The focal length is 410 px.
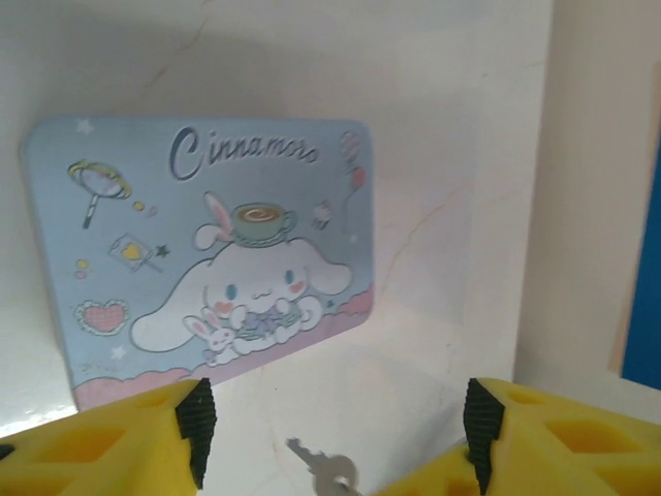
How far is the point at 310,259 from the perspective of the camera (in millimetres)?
230

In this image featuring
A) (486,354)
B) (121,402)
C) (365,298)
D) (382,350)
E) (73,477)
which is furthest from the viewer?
(486,354)

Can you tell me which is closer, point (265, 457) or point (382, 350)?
point (265, 457)

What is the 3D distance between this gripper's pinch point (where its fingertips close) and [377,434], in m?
0.37

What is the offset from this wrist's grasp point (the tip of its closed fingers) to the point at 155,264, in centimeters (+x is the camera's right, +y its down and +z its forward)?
(-7.7, -2.8, 8.1)

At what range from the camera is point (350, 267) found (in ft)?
0.83

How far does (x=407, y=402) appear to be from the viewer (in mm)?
448

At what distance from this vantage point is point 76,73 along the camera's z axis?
20.7 cm

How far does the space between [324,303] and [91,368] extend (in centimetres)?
12.3

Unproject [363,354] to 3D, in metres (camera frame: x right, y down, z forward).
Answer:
(0.030, 0.102, 0.386)

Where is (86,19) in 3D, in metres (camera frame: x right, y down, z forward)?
(-0.126, -0.117, 0.206)

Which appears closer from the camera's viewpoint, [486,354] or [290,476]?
[290,476]

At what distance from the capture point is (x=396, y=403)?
0.43 meters

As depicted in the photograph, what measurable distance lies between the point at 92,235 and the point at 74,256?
0.034 feet

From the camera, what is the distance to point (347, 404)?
0.38 metres

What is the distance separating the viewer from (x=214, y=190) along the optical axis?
18.6 centimetres

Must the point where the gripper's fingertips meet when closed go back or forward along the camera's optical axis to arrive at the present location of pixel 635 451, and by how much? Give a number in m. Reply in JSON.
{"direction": "back", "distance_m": 0.033}

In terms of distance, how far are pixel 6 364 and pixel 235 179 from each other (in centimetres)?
15.3

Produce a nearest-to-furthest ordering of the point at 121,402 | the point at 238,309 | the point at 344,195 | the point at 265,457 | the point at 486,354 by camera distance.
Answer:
1. the point at 121,402
2. the point at 238,309
3. the point at 344,195
4. the point at 265,457
5. the point at 486,354

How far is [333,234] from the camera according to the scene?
0.780ft

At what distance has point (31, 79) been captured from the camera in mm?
196

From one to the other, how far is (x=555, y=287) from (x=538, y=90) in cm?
28.5

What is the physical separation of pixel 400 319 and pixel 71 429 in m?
0.37

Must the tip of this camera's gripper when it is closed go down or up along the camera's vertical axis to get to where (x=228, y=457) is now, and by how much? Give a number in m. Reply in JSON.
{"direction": "down", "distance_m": 0.123}

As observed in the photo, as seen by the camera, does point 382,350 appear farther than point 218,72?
Yes

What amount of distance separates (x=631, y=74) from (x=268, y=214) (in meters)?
0.56

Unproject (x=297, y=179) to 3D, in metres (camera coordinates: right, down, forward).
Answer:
(-0.018, -0.036, 0.215)
